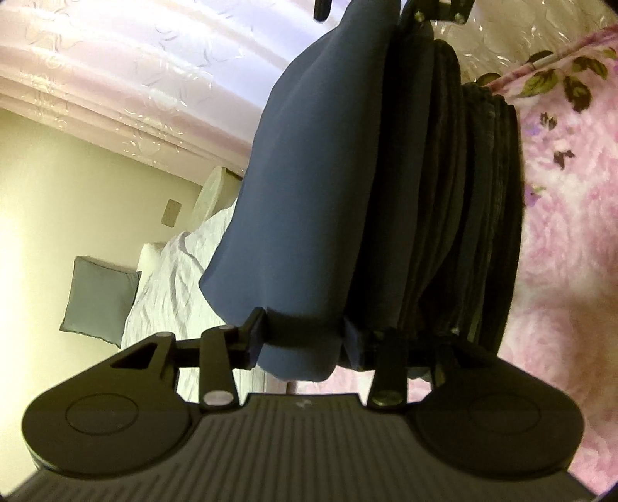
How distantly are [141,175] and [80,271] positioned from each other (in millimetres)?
659

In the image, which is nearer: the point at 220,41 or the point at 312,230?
the point at 312,230

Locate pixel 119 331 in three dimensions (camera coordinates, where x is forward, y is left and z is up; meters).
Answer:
(1.100, 0.855, -0.401)

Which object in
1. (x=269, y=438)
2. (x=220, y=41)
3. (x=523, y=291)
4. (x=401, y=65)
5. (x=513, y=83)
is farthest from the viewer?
(x=220, y=41)

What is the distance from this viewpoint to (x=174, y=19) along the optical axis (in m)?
0.651

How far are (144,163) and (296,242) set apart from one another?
66.66 inches

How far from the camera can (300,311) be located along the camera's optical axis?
134 millimetres

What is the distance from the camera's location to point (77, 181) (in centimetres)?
115.8

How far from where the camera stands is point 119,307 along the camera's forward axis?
1134mm

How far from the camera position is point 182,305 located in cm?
74.3

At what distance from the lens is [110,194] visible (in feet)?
4.257

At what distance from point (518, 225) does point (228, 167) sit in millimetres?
1390

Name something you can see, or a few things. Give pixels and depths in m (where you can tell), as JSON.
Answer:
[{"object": "folded navy blue garment", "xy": [309, 185], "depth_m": 0.133}, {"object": "pale curtain", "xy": [135, 58], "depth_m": 0.767}, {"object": "pink floral blanket", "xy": [571, 239]}]

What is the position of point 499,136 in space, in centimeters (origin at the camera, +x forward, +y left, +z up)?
(22.6, -20.0, 11.1)

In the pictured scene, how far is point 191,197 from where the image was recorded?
1627 millimetres

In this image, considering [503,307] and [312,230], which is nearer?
[312,230]

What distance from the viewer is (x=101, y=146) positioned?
1.197 meters

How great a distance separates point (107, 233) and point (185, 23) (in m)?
1.092
